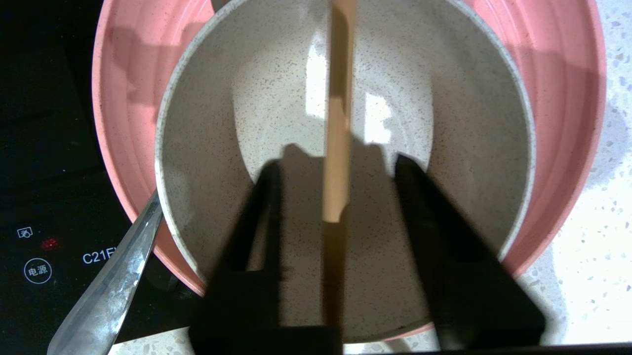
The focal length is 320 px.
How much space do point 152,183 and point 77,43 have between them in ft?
0.251

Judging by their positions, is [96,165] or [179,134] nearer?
[179,134]

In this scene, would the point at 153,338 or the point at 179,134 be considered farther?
the point at 153,338

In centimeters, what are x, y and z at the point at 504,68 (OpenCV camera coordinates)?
(5.8, -3.5, 9.7)

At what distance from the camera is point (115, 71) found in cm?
12.7

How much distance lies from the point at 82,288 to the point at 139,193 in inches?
2.46

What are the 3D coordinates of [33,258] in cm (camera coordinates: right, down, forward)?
(-13.3, 3.6, 14.9)

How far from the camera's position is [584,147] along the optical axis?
0.420 feet

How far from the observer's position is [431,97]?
0.135 metres

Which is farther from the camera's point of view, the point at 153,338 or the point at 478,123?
the point at 153,338

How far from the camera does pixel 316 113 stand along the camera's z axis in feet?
0.479

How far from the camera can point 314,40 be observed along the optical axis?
5.23 inches

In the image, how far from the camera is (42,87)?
0.146 metres

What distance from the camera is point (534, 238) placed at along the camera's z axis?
0.132m

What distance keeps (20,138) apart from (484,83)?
0.198m

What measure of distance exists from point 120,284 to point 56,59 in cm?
11.0

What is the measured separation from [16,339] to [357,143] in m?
0.186

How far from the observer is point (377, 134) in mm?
147

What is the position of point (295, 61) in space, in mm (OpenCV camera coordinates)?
(-9, -52, 138)

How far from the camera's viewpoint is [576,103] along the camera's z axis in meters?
0.131

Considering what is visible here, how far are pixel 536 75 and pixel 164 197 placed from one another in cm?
15.9
